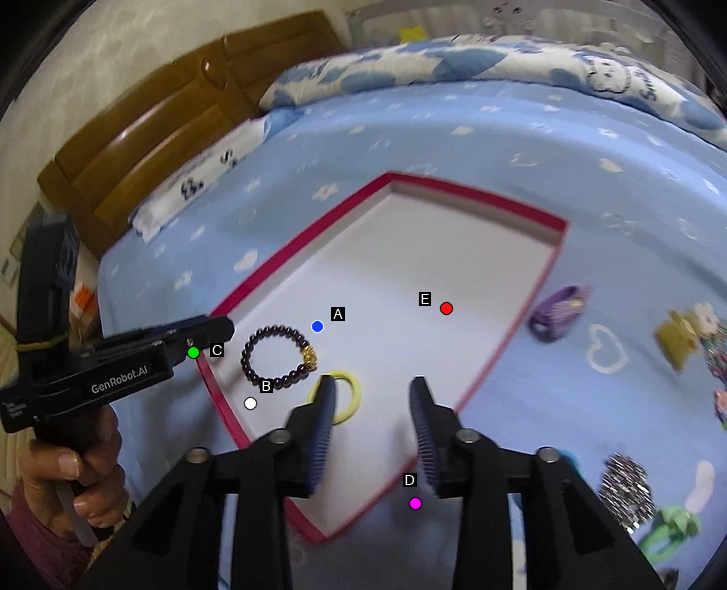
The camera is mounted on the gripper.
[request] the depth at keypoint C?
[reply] 148 mm
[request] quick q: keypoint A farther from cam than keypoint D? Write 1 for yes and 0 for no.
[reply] 1
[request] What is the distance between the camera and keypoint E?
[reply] 199 mm
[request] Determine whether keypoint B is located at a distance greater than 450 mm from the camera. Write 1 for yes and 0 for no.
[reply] 0
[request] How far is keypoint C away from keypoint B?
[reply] 69 mm
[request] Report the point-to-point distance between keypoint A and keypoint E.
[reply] 103 mm
